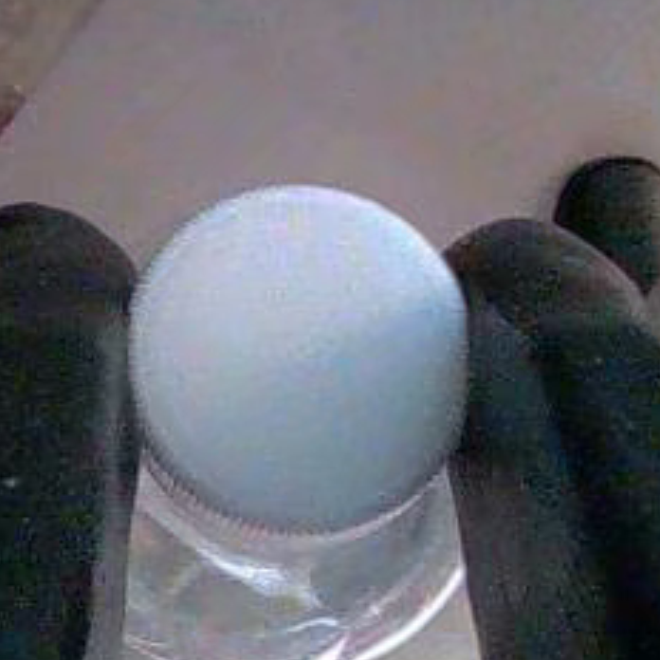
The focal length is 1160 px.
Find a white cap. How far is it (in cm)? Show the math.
Location: (300, 322)
Edge pixels: (298, 186), (298, 530)
Span in the image = 530 - 186 = 344 px
True span ~ 2.5 cm
Depth = focal length * true span / span in the image = 1160 * 2.5 / 344 = 8.4 cm
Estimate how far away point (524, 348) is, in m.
0.079
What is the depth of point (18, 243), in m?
0.093
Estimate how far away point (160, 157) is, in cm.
65.5
